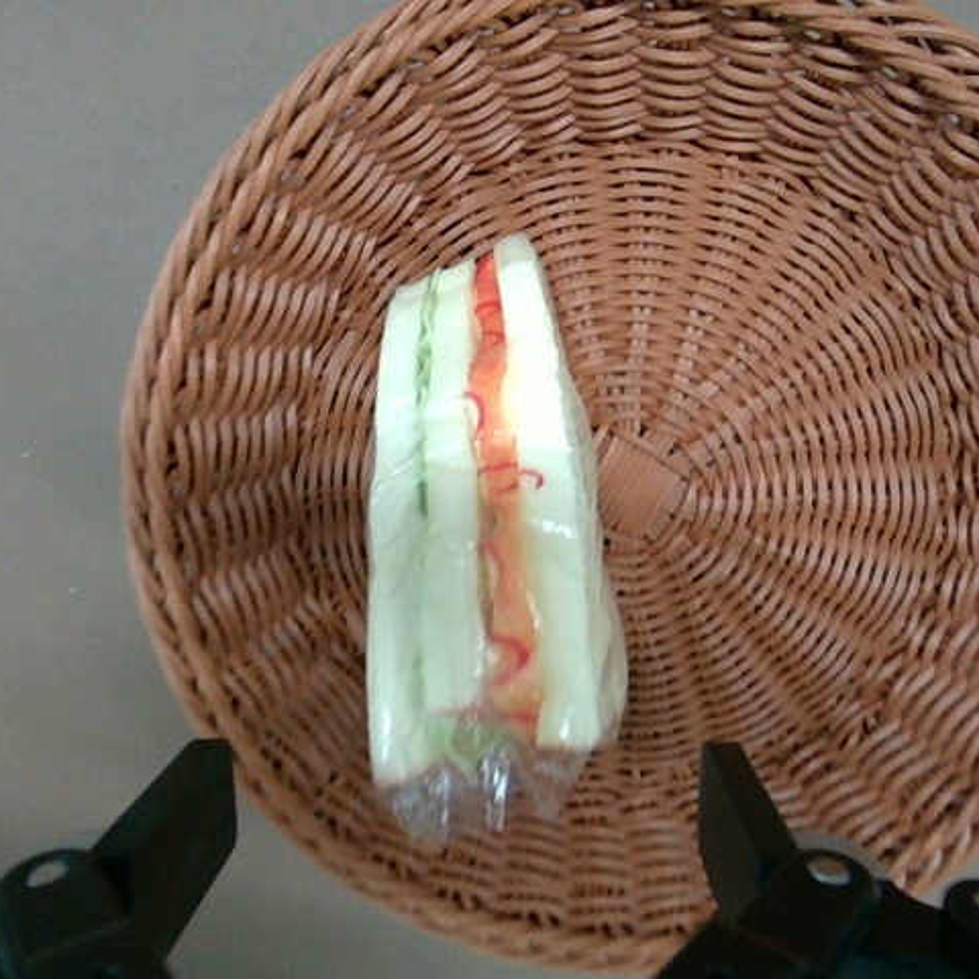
Which direction, right or left, would you tug the reddish-brown woven basket at 894,408 to get it farther from the middle of the image? Right
If something struck the reddish-brown woven basket at 894,408 on its left as seen in the photo, would the reddish-brown woven basket at 894,408 move toward the edge or the middle of the frame? The edge
